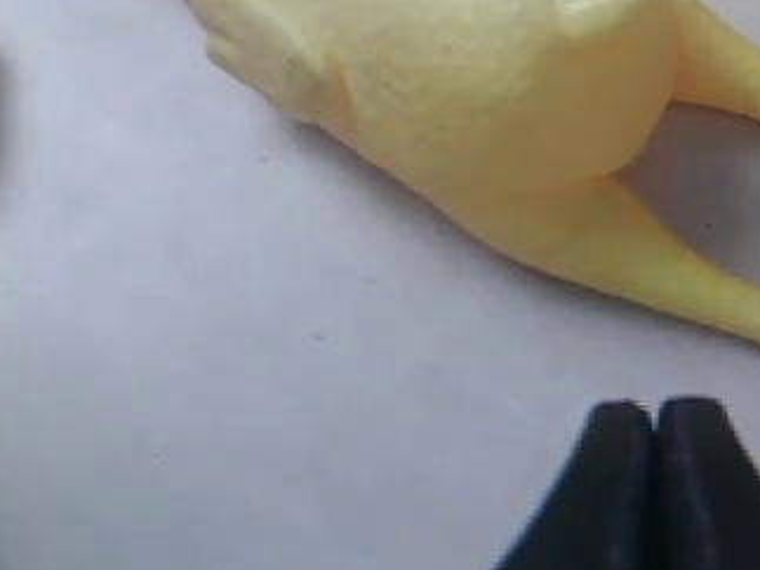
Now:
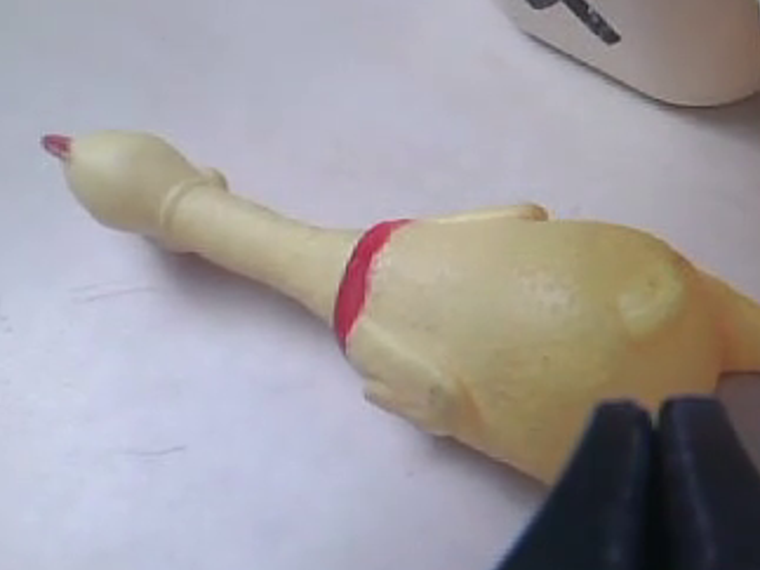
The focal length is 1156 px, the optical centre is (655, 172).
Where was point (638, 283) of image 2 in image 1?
out of view
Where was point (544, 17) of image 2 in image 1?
out of view
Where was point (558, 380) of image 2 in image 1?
[461, 78]
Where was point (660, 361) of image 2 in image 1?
[598, 75]
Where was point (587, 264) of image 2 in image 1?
out of view
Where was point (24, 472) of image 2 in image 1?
out of view
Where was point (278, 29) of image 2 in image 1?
out of view
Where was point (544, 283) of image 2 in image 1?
out of view
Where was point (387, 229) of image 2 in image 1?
out of view
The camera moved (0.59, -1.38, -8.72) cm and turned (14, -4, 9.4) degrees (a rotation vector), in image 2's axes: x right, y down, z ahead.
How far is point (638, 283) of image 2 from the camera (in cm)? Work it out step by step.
In image 1: out of view, so can't triangulate
Depth by eye ≈ 35.0 cm
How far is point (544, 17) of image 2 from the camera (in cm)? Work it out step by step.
In image 1: out of view, so can't triangulate
Depth by eye ≈ 49.4 cm
